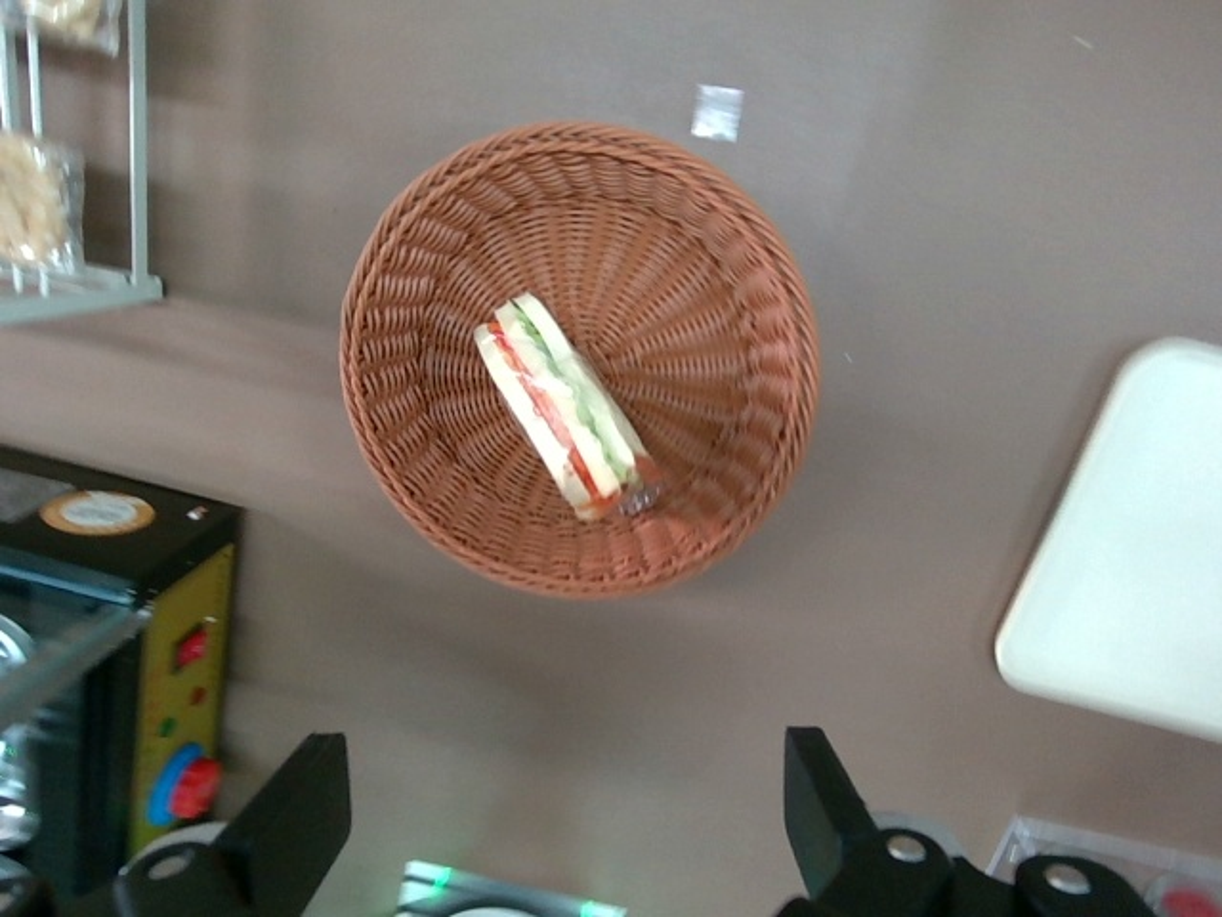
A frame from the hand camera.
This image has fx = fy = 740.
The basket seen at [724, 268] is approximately 29.1 cm in width.
